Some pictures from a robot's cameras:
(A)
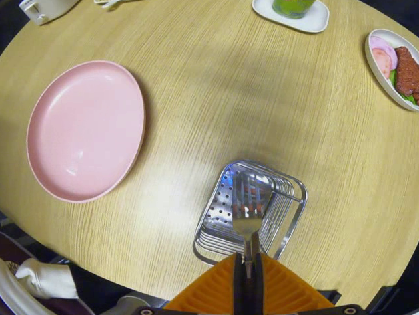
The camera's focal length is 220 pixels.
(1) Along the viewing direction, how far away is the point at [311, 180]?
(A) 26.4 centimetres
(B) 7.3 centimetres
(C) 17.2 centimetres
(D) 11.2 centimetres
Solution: A
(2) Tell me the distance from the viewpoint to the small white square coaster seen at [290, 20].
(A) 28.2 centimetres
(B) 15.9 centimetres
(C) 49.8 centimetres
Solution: A
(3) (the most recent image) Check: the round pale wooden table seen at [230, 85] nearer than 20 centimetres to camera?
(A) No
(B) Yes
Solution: A
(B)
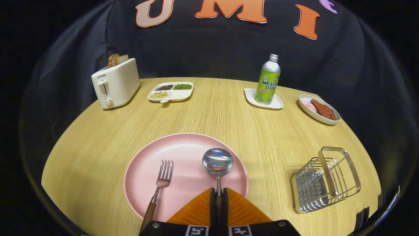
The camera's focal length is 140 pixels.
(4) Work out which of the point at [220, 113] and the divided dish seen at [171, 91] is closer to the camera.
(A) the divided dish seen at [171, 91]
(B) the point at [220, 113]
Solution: B
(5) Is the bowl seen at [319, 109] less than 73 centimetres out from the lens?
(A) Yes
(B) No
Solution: A
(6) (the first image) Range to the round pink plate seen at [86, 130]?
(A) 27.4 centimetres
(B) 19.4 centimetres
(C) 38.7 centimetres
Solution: A
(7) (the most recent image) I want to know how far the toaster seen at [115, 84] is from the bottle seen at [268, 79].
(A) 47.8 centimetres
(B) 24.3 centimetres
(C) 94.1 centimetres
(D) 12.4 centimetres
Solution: A
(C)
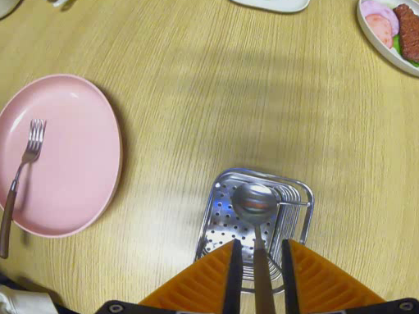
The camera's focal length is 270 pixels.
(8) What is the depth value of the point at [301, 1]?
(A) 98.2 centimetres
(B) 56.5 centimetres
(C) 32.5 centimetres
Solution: C
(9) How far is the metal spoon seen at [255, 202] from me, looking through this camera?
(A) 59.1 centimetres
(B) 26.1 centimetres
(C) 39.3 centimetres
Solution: B
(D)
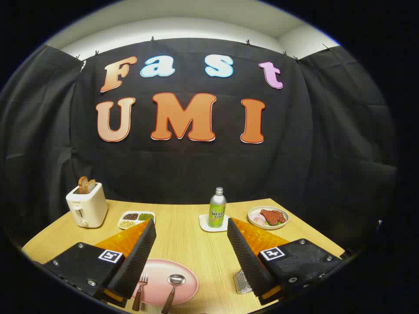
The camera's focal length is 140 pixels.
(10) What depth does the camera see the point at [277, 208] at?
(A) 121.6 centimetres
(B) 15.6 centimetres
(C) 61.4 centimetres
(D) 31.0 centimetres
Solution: C
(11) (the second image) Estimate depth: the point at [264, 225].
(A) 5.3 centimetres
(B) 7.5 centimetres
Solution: A
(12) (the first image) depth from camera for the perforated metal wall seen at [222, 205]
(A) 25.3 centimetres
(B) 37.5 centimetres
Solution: A
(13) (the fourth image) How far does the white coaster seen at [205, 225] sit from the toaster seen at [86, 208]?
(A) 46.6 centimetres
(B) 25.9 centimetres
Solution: A
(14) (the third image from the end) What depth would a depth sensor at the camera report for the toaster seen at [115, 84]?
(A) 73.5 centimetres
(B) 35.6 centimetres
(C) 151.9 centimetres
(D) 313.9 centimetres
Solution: B
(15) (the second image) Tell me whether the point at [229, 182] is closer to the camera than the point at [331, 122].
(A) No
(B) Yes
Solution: B
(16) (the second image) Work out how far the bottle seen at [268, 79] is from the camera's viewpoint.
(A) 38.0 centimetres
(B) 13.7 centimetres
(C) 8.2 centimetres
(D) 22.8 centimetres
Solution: A
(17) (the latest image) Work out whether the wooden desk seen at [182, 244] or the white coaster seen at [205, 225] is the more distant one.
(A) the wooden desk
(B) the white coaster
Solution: B
